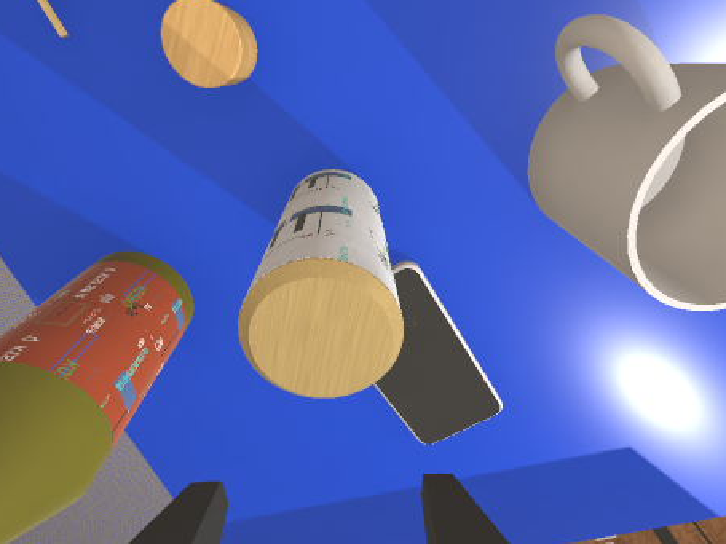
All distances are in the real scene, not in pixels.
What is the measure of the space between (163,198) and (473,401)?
243mm

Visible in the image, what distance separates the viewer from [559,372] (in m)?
0.309

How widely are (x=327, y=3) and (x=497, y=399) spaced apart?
0.866 feet

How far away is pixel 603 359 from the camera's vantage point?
30.5cm

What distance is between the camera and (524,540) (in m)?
0.394

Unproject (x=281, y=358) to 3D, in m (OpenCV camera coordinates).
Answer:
(-0.026, 0.028, 0.136)

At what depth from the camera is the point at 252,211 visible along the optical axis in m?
0.255

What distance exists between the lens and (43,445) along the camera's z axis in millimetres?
147

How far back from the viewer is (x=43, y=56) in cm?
22.2

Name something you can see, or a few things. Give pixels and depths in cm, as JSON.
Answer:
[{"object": "cylinder", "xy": [208, 42], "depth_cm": 18.8}, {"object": "bottle", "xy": [13, 437], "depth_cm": 14.2}, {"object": "phone", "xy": [434, 367], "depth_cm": 29.4}, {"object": "mug", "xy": [720, 181], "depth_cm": 21.5}, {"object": "can", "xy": [324, 292], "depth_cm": 12.7}]

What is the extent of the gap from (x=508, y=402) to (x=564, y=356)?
55 mm

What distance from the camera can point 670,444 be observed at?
34.4cm

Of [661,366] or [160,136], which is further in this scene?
[661,366]

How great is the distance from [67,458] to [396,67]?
0.729 ft

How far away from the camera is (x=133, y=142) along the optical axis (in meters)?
0.238

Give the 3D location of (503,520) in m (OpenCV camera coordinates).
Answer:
(0.133, 0.235, 0.380)
